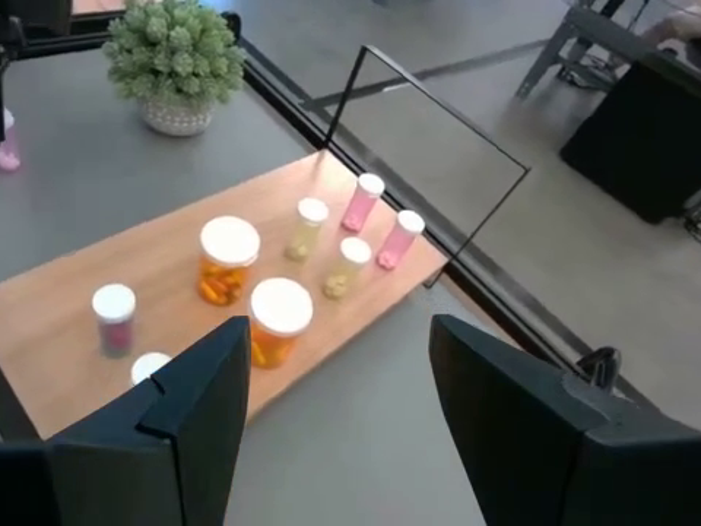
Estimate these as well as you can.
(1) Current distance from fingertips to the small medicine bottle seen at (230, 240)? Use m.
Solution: 0.263 metres
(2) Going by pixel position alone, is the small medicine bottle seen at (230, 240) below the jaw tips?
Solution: No
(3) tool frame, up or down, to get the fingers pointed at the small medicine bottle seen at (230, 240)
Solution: Down
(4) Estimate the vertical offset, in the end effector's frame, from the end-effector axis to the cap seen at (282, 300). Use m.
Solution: Down by 0.089 metres
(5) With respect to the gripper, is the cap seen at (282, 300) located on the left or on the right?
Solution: Left
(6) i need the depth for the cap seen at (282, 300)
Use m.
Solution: 0.343 metres
